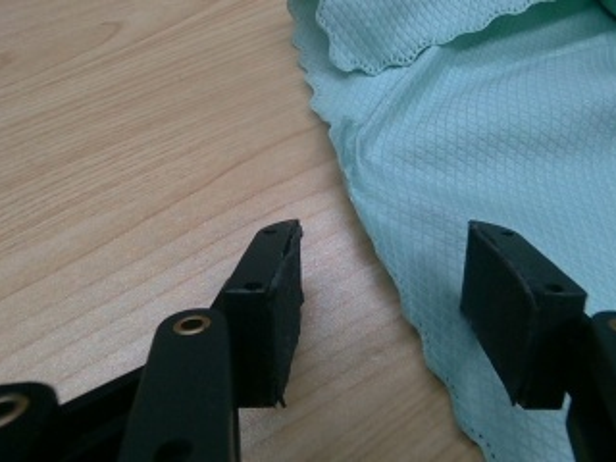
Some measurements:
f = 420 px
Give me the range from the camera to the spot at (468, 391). 83mm or so.
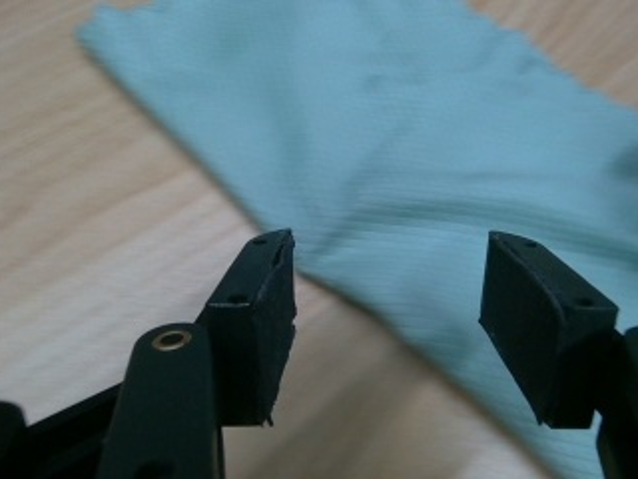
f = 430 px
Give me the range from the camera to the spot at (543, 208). 129mm or so.
